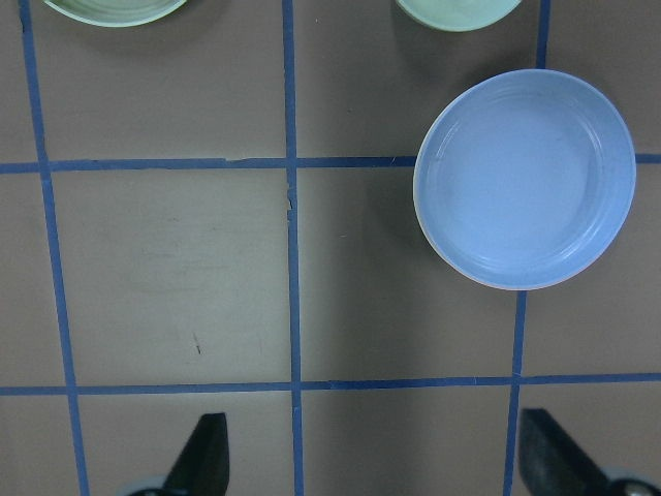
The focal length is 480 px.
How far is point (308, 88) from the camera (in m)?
0.461
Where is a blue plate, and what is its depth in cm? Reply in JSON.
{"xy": [524, 178], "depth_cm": 47.8}
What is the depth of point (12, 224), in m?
0.474
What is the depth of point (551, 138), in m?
0.469
